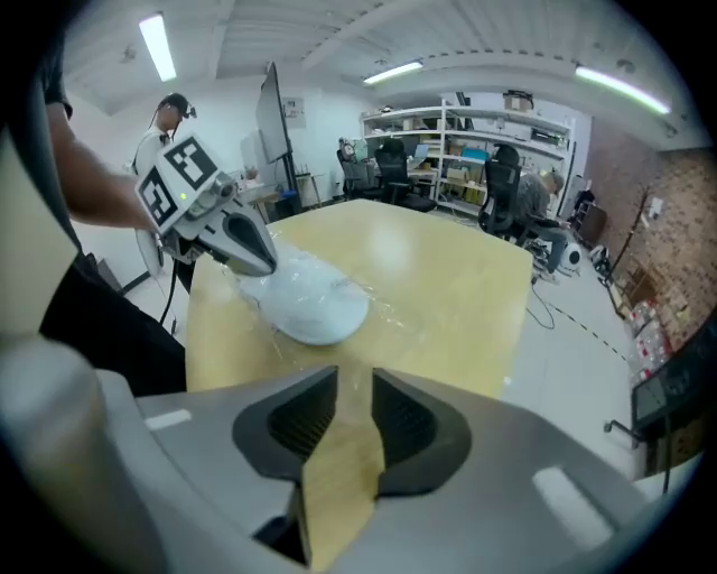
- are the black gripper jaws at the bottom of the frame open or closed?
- They're open, with a gap between them.
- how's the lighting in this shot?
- The room is brightly lit by ceiling strip lights, with some glare on the tabletop.
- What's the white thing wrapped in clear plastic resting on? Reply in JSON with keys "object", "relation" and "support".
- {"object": "white item in clear plastic", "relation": "on", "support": "yellow table"}
- When you look at this photo, can you tell me which of the two, the point at column 312, row 305 or pixel column 383, row 252, is positioned farther away from the camera that took it?
- It's pixel column 383, row 252.
- How far does pixel column 484, row 222 sit from the point at column 312, row 305?
- Best guess: 1.9 m.
